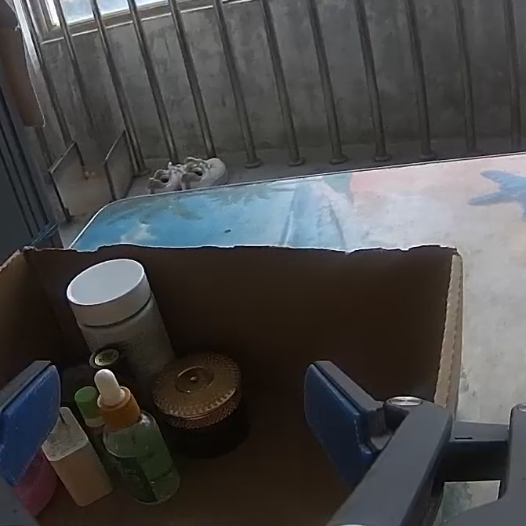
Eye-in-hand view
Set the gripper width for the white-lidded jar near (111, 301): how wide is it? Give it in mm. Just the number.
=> 46
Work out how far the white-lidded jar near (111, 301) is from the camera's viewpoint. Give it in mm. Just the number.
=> 324
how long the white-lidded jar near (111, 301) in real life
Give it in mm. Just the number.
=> 82
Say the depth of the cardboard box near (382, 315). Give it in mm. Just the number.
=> 301
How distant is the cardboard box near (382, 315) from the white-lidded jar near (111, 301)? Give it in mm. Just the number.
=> 151
